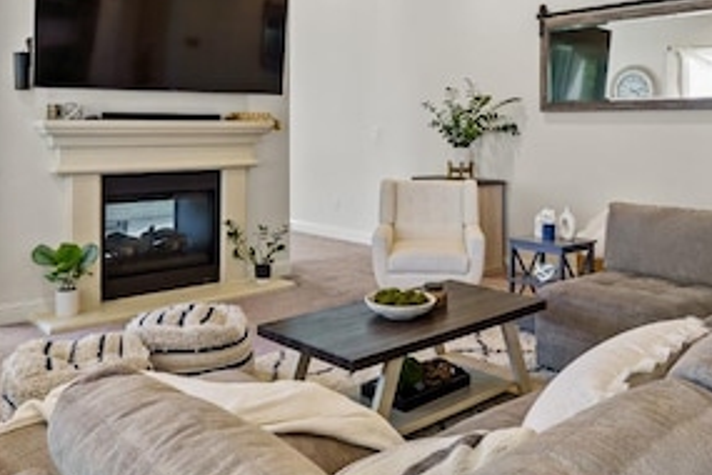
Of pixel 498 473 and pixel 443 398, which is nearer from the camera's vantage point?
pixel 498 473

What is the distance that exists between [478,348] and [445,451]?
8.51 ft

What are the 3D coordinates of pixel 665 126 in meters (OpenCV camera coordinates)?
(1.99, -0.72, 4.57)

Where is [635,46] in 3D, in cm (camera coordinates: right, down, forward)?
(185, -126, 463)

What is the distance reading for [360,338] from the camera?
2661 millimetres

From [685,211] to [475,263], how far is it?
117 cm

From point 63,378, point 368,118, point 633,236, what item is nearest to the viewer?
point 63,378

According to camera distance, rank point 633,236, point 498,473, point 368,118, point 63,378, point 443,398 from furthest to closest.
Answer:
point 368,118 > point 633,236 > point 443,398 > point 63,378 > point 498,473

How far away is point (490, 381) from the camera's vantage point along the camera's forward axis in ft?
10.1

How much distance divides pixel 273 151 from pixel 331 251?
143 centimetres

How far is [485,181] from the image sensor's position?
18.1 ft

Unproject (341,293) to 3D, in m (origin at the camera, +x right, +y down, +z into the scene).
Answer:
(-0.09, 0.35, 5.02)

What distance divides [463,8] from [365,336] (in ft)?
12.6

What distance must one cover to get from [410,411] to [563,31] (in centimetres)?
335

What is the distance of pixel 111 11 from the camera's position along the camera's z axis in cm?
435

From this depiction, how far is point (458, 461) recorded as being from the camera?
1.19 meters

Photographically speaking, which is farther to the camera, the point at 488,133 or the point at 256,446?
the point at 488,133

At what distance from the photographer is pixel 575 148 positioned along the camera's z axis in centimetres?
507

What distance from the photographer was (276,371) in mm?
3002

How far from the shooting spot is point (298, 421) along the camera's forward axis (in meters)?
1.71

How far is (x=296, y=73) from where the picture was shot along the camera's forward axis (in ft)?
24.2

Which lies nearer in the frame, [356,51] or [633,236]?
[633,236]

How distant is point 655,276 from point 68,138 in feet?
11.1
